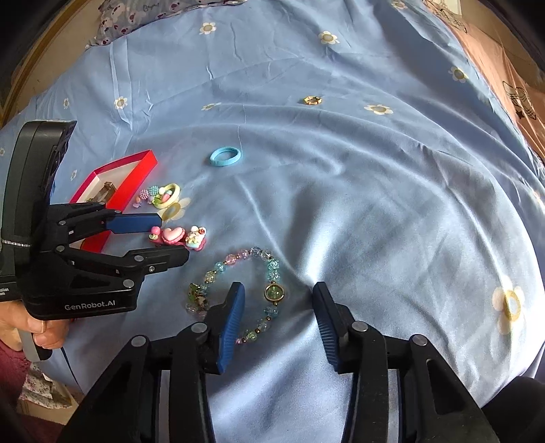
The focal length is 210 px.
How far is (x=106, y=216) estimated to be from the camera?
14.3 centimetres

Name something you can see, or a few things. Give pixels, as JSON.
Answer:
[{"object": "beaded bracelet", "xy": [272, 292]}]

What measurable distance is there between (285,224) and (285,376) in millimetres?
104

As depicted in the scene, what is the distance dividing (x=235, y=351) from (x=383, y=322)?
0.08 m

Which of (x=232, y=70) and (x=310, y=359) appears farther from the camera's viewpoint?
(x=232, y=70)

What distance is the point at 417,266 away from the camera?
111 mm

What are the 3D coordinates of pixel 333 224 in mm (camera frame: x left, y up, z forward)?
(-39, 6, 142)

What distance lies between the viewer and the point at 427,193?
14.4cm

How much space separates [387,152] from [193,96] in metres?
0.47

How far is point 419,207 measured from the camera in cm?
13.6

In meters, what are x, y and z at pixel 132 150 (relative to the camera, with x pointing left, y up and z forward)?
(0.337, 0.194, 0.377)

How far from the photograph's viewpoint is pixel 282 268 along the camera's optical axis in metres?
0.13

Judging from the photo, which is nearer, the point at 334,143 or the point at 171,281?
the point at 171,281

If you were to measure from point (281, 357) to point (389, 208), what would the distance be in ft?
0.41

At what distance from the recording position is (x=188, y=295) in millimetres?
131

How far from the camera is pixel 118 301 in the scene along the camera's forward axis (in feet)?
0.29

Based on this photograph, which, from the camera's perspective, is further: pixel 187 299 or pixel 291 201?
pixel 291 201

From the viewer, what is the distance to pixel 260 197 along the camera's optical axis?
182 millimetres
